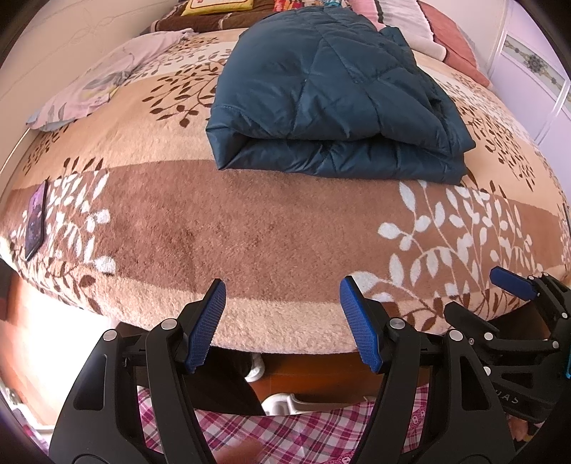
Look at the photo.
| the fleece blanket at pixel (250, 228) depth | 17.9 centimeters |
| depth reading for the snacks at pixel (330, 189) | Snacks not visible |
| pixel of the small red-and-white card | Not in the image |
